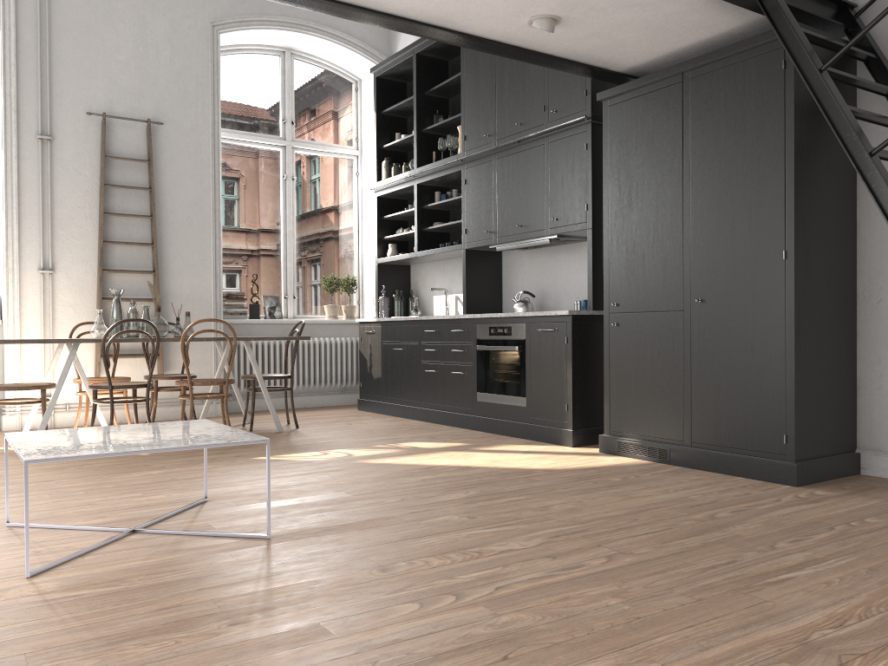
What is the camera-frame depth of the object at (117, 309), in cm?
608.9
